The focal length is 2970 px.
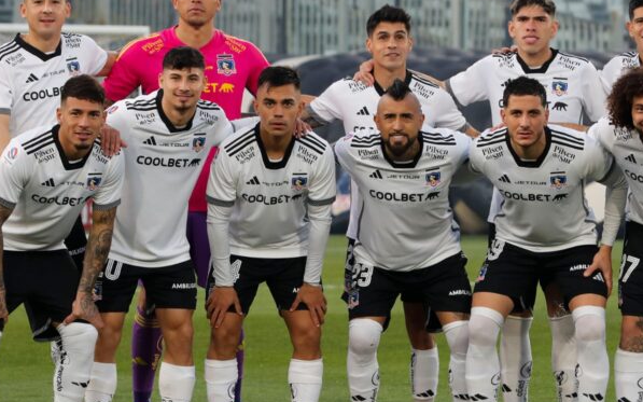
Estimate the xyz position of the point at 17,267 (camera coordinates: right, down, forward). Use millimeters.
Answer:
(-1415, 311, 13860)

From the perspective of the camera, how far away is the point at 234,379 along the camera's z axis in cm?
1465

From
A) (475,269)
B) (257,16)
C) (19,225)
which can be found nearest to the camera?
(19,225)

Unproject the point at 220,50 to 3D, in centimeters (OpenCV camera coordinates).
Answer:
(-54, -80, 1572)

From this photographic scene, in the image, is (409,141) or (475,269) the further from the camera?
(475,269)

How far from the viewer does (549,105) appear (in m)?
15.5

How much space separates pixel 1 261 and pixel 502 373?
9.25ft

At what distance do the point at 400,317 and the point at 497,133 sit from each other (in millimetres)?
13787

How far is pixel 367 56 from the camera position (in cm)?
5053

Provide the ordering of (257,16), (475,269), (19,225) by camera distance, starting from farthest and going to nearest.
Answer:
(257,16) → (475,269) → (19,225)

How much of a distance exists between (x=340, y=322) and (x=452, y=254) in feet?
40.6

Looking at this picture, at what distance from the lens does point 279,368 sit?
21.5 meters

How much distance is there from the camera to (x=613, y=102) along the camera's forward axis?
13.7 m

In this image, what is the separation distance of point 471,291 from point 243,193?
53.3 inches

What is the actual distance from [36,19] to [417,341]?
251 centimetres

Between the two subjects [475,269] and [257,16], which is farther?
[257,16]

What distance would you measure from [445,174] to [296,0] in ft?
156

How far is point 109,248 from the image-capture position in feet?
45.9

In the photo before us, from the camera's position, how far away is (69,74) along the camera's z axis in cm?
1507

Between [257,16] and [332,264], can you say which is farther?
[257,16]

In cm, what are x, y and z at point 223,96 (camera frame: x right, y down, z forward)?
(-52, -55, 1567)

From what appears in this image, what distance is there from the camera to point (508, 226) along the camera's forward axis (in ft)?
47.8

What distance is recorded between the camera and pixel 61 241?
46.6 feet
